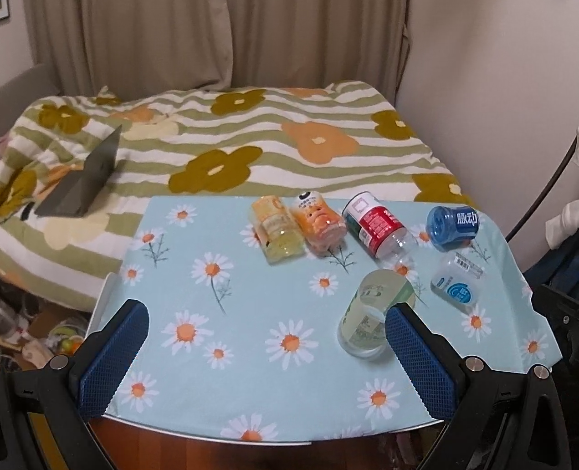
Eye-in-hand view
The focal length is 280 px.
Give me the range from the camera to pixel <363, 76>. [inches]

57.6 inches

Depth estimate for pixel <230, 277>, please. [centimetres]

38.9 centimetres

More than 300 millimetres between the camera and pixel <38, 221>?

yes

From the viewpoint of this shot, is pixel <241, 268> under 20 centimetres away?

no

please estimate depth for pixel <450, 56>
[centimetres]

89.4 centimetres

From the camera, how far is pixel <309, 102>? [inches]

48.8 inches

